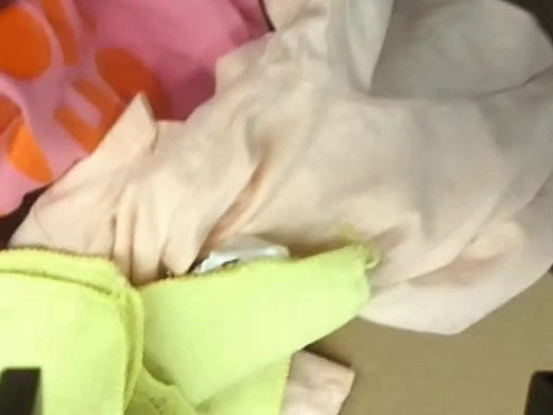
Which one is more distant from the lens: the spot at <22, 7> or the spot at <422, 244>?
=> The spot at <422, 244>.
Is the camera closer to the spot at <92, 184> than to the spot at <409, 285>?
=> Yes.
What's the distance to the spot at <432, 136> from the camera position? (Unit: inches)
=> About 14.8 inches.
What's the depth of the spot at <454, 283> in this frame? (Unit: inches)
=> About 15.9 inches.
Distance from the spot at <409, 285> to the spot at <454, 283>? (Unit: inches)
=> About 0.8 inches.
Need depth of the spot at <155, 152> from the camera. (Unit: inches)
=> About 12.6 inches.
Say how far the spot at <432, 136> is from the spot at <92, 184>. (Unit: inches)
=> About 5.5 inches.
